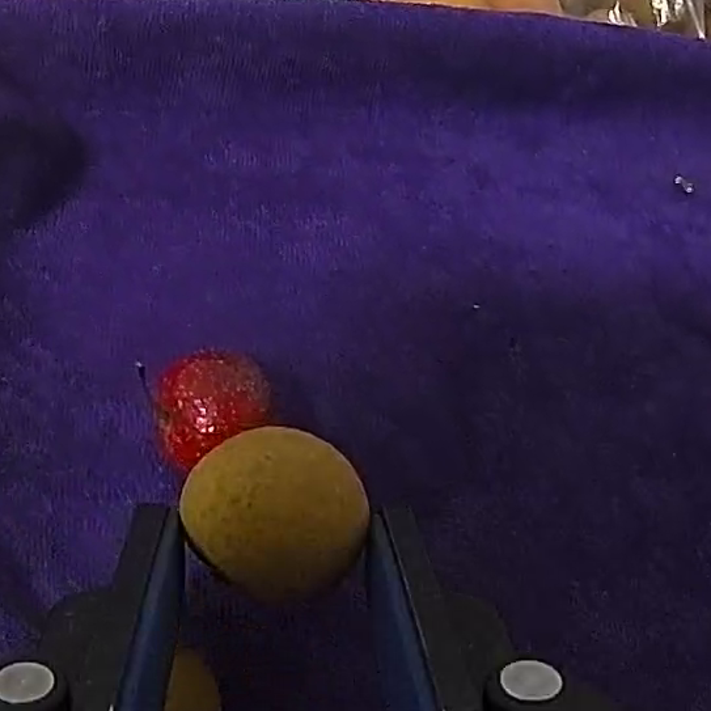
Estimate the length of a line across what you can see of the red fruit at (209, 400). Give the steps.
True size ≈ 2.2 cm
Endpoints: (156, 432), (259, 370)
Size in the image = √((259 − 156)² + (432 − 370)²) = 120 px
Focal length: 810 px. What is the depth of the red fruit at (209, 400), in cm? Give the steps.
Depth = focal length × true size / size in the image = 810 × 2.2 / 120 = 14.9 cm
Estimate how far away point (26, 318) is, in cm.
16.5
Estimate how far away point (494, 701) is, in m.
0.07
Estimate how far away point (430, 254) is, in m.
0.19
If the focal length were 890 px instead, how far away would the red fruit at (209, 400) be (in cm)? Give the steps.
Depth = focal length × true size / size in the image = 890 × 2.2 / 120 = 16.3 cm
